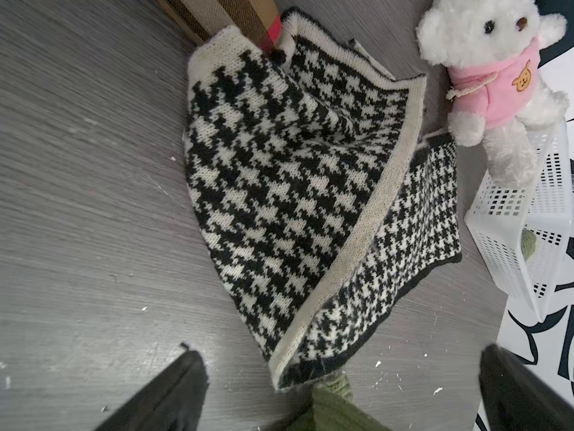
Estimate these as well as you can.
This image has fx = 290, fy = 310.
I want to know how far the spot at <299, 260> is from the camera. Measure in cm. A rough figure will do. 24
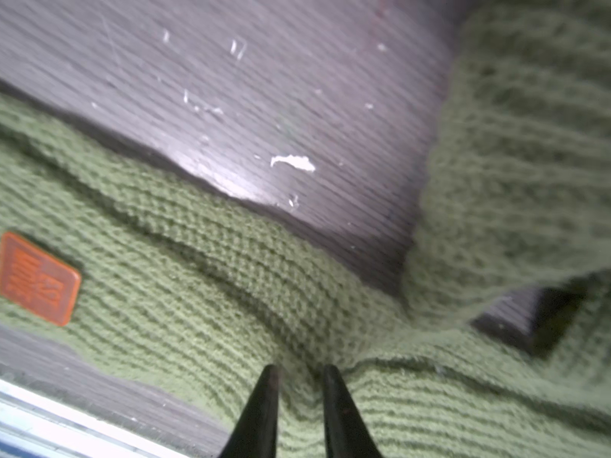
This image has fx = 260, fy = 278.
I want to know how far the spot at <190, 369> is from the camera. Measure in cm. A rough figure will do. 11
